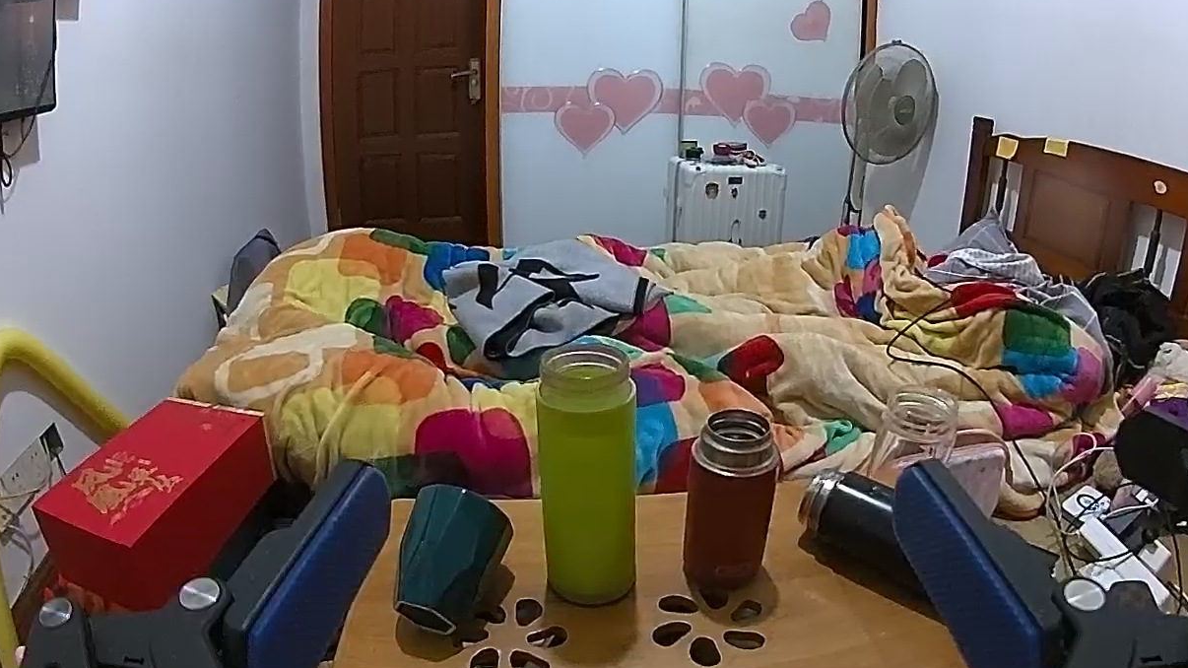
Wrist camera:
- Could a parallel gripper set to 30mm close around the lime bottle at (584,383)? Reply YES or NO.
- NO
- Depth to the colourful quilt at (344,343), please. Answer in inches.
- The camera is 29.9in from the colourful quilt at (344,343).
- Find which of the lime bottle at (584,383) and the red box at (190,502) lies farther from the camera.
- Farther: the red box
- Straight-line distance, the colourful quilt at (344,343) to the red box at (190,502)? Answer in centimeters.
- The distance is about 35.4cm.
